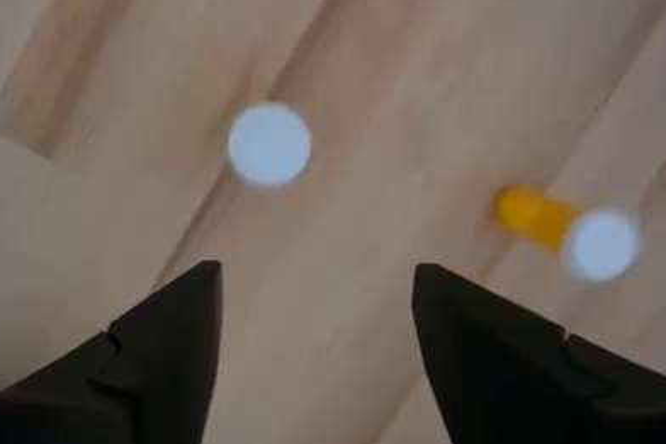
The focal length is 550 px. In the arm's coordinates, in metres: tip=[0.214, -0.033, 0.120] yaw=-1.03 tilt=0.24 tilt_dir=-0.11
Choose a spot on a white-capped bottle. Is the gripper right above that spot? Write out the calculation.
White-capped bottle: at (269, 145)
Spot straight below the gripper: (253, 191)
Gap right in the image ≈ -0.001 m
Gap up in the image ≈ 0.024 m
Image right, in the arm's axes = (cos(yaw), sin(yaw)) = (cos(-1.03), sin(-1.03)) = (0.515, -0.857)
Image up, in the arm's axes = (-sin(yaw), cos(yaw)) = (0.857, 0.515)
Move = gap right × image right + gap up × image up = -0.001 × (0.515, -0.857) + 0.024 × (0.857, 0.515) = (0.020, 0.013) m
Goal = tip + move = (0.214, -0.033) + (0.020, 0.013) = (0.234, -0.020) m
Distance to move = √(0.020² + 0.013²) = 0.024 m
Lined up (within 0.02 m)? 0.024 ≥ 0.02, so no
